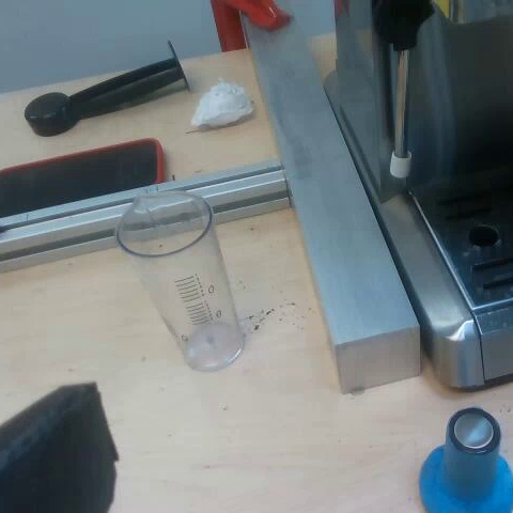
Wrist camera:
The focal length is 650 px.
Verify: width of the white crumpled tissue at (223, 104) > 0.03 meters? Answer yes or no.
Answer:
Yes
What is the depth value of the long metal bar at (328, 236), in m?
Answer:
0.426 meters, roughly.
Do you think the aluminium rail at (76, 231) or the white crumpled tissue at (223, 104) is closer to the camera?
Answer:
The aluminium rail is the nearer one.
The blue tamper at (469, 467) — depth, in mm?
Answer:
Depth: 305 millimeters.
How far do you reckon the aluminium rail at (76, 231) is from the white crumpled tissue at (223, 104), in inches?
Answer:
Straight line: 7.4 inches.
